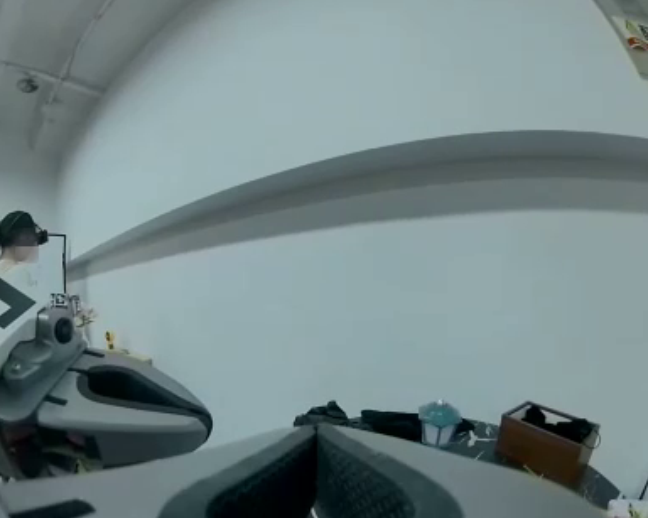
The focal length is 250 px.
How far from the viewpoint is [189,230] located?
3.858 feet

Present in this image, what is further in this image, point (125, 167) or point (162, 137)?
point (125, 167)

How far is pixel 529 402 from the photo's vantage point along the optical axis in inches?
19.08

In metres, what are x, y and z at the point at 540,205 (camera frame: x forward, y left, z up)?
(0.604, -0.607, 0.173)

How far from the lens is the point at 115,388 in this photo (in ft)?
0.45

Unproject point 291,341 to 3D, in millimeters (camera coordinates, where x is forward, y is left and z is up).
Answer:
(886, 120, -299)

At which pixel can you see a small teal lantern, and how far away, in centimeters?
(439, 420), 35.3 centimeters

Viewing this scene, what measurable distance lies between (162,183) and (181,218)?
0.19 m

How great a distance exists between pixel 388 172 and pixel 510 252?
16.93 inches

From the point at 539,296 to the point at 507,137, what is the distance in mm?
425

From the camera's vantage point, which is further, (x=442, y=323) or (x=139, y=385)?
(x=442, y=323)

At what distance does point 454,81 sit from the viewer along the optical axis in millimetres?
588

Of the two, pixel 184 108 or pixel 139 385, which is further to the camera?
pixel 184 108

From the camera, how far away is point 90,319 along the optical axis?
1.28m

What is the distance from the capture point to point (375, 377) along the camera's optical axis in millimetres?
747

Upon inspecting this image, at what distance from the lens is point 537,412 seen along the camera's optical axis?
448 millimetres

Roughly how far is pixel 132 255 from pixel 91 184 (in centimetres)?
86.9

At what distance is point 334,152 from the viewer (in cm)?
70.7

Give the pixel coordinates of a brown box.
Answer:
[547,437]
